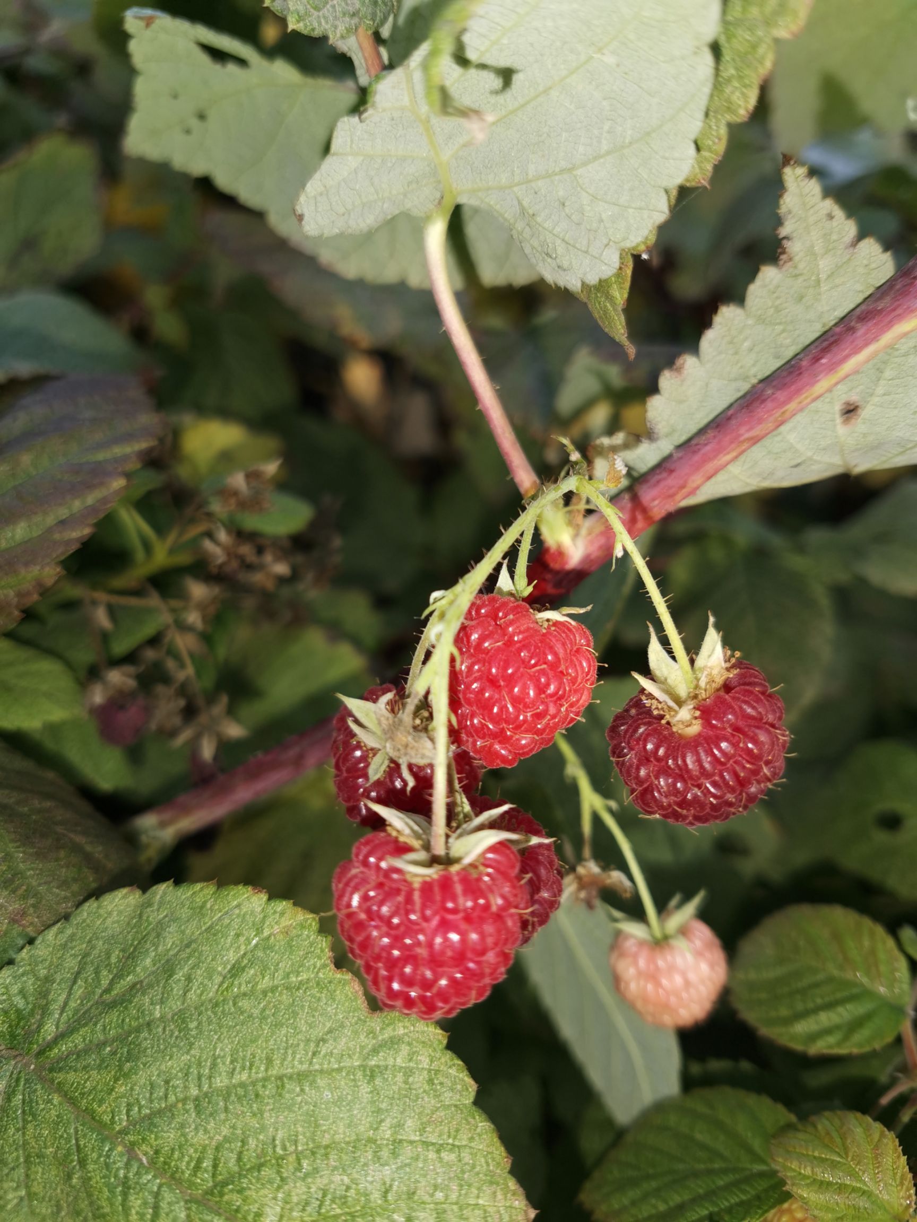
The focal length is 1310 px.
Prompt: Compare the depth of the hairy stem with prickles located at (472, 355) and the red raspberry located at (431, 924). Which is farther?
Response: the hairy stem with prickles

Prompt: Which is more close to camera, the raspberry stem located at (444, 652) or the surface at (389, 139)?
Response: the raspberry stem located at (444, 652)

Prompt: Find the depth of the cluster of raspberries. Use mm.
Response: 132 mm

Prompt: Next: the surface at (690, 858) or the surface at (636, 27), which is closer to the camera?
Response: the surface at (636, 27)

Prompt: What's the distance from my viewpoint to the surface at (603, 232)? Use mm.
Response: 145 mm

